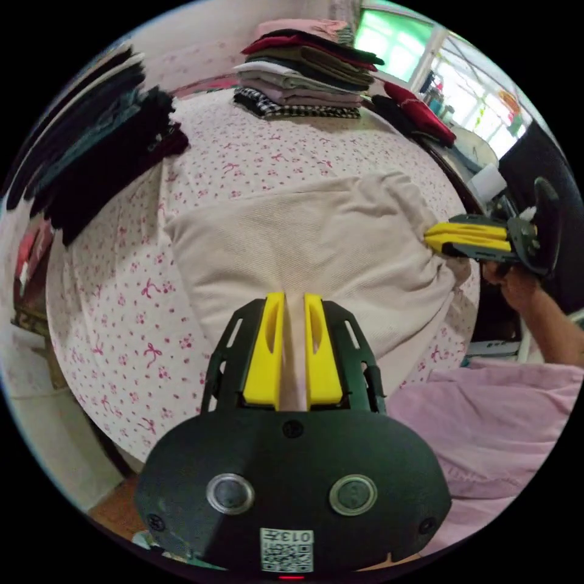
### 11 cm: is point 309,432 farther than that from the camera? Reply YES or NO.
NO.

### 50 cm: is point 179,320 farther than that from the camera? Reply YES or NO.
NO.

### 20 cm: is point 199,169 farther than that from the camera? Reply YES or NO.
YES.

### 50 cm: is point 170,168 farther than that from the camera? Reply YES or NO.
NO.

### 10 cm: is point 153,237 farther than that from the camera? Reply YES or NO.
YES.

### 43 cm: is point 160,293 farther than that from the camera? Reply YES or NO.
NO.

